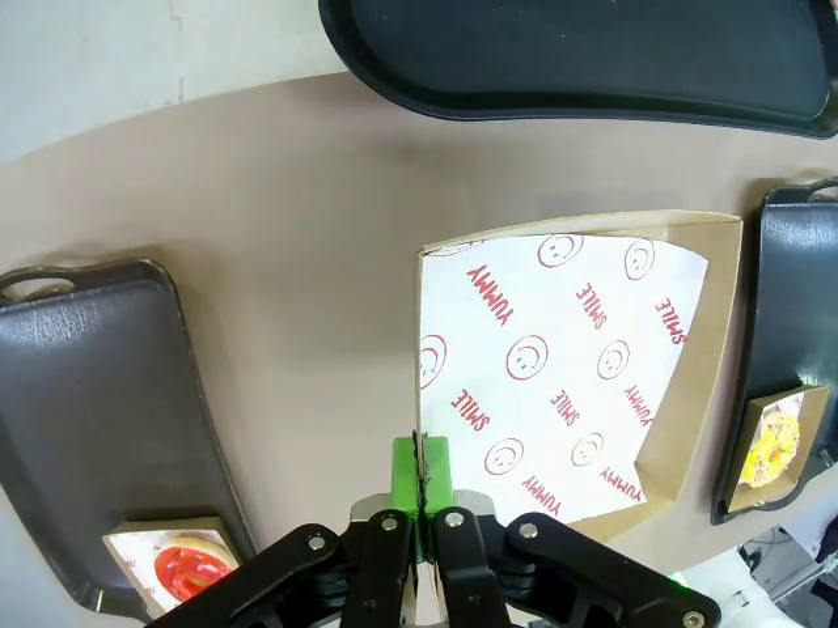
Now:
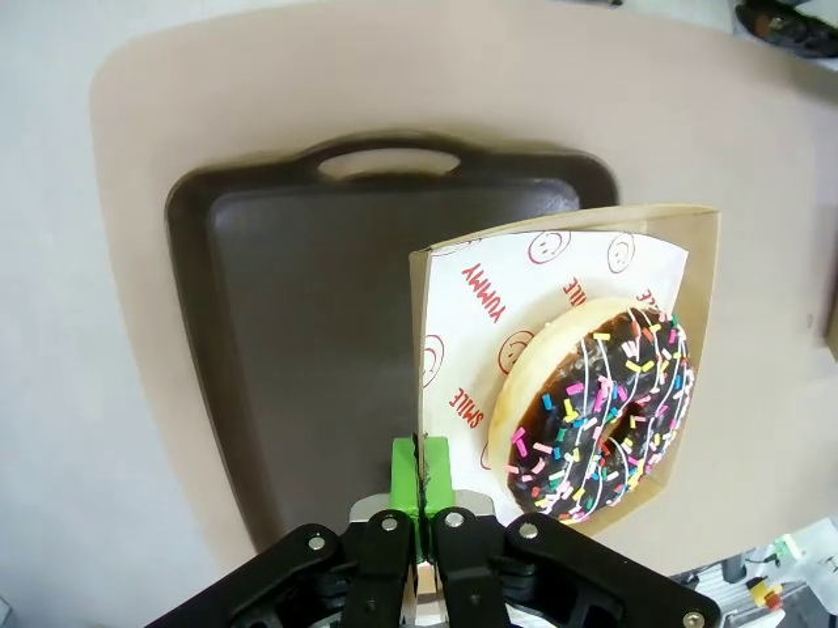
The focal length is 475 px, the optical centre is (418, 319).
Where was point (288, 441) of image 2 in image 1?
[49, 494]
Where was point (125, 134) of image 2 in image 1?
out of view
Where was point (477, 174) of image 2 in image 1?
[88, 288]
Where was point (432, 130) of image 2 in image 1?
[59, 258]
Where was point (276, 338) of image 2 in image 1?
[17, 417]
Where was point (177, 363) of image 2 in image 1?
out of view
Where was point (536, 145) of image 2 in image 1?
[125, 255]
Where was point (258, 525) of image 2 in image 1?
[54, 560]
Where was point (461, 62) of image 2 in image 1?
[67, 200]
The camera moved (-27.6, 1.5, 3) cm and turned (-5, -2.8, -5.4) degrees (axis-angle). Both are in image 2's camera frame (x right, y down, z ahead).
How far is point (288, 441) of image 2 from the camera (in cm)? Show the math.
Same point in image 1: (49, 494)
Lens distortion: too large to triangulate
Depth ≈ 36.3 cm
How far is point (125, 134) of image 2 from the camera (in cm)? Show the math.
Same point in image 1: out of view, so can't triangulate
Depth ≈ 26.7 cm
